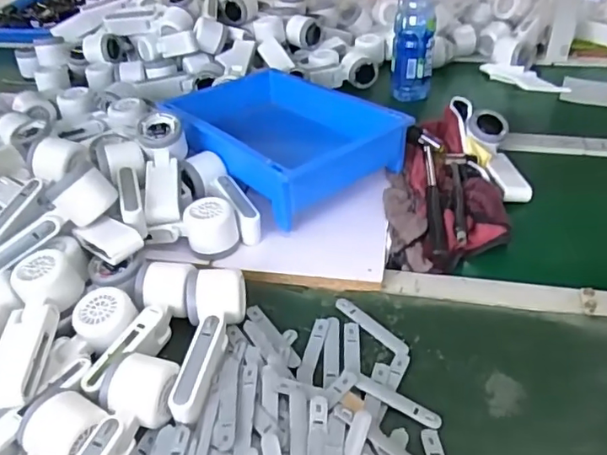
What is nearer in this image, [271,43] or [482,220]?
[482,220]

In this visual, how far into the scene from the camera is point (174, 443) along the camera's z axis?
0.46m

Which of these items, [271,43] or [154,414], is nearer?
[154,414]

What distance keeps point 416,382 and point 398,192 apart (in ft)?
0.90

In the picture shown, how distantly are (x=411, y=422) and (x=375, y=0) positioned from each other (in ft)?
3.14

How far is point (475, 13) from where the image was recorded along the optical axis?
116.2cm

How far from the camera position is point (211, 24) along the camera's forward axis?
1.05m

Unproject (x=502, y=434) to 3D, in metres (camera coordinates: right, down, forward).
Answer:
(0.172, 0.178, 0.477)

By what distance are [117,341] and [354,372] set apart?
0.23 m

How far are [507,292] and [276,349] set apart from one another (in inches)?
10.32

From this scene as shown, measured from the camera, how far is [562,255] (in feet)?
2.51

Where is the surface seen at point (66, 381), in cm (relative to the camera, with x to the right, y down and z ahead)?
(-21.6, 14.0, 50.4)

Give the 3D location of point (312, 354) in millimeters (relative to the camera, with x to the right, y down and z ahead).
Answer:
(9, 126, 551)

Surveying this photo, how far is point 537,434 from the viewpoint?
0.48 m

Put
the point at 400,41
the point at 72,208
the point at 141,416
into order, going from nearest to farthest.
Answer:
1. the point at 141,416
2. the point at 72,208
3. the point at 400,41

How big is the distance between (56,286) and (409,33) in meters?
0.69

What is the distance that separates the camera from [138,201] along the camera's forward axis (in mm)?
633

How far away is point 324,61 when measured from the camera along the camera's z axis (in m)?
1.05

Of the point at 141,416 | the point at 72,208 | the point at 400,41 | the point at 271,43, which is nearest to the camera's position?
the point at 141,416

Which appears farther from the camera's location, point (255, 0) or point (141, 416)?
point (255, 0)

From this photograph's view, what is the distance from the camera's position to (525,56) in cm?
105.7

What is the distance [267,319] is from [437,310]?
7.10 inches

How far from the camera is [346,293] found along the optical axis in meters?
0.61
